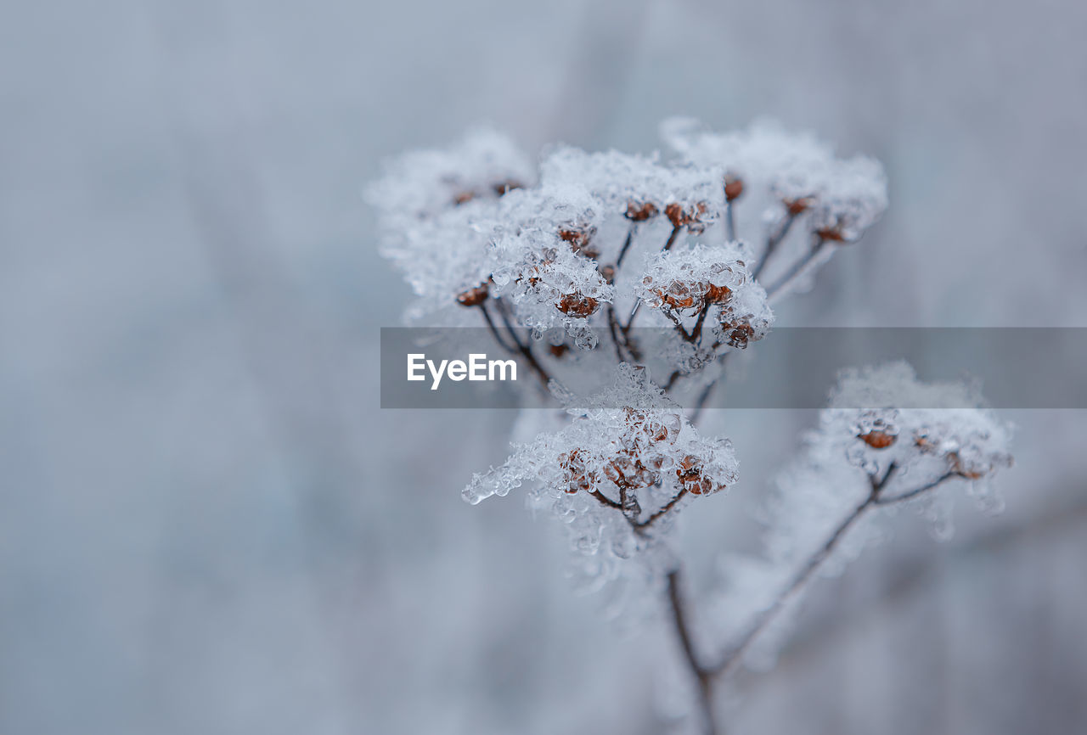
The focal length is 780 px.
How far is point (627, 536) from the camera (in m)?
0.079
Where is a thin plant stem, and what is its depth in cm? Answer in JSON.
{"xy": [773, 244], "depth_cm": 9.7}
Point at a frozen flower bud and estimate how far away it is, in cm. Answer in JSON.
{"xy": [789, 173], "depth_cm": 9.5}
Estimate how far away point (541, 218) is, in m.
0.075
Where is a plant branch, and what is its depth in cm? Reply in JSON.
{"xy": [523, 346], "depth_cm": 8.7}
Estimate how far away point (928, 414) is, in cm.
8.2
